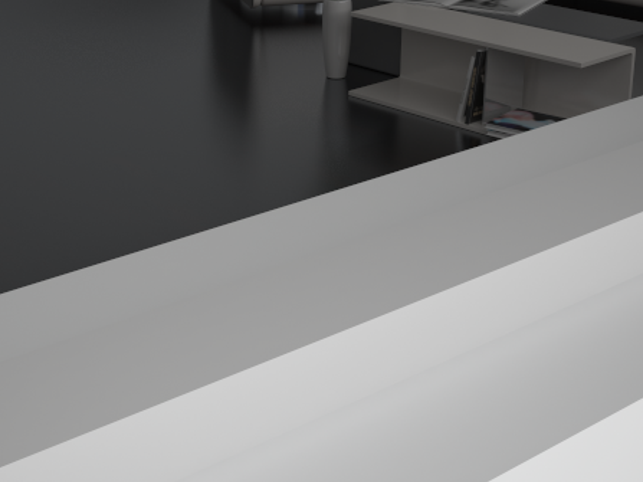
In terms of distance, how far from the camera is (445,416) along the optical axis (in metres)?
0.91

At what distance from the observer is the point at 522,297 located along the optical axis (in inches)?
40.7

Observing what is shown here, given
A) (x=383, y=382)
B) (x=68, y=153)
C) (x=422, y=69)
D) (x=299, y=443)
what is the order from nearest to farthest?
(x=299, y=443), (x=383, y=382), (x=68, y=153), (x=422, y=69)

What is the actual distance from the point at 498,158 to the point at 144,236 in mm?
2105

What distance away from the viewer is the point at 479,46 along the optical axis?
4.55 m

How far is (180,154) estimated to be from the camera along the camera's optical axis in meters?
4.03

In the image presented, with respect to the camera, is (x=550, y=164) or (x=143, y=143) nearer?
(x=550, y=164)

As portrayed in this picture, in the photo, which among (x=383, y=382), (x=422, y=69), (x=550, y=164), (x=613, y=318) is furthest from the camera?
(x=422, y=69)

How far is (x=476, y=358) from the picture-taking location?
3.26ft

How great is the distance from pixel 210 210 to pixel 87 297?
253 cm

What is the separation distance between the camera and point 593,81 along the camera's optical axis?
4258 mm

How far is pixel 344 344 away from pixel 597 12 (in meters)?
5.37

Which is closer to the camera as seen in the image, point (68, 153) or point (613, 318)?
point (613, 318)

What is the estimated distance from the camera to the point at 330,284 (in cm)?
97

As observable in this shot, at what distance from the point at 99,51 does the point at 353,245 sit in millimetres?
4376

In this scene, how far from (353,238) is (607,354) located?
0.28 metres

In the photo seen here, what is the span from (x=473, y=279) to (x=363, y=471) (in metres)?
0.20

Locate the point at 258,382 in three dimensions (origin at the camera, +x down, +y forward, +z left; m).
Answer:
(0.09, 0.85, 0.04)

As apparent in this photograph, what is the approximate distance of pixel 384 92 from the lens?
15.3ft

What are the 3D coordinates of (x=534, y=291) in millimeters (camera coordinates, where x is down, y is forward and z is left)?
(38, 1042, -168)

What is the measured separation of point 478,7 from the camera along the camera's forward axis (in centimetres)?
458

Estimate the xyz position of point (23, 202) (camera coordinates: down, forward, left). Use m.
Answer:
(-0.11, 3.62, 0.86)

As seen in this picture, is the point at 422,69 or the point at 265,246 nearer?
the point at 265,246
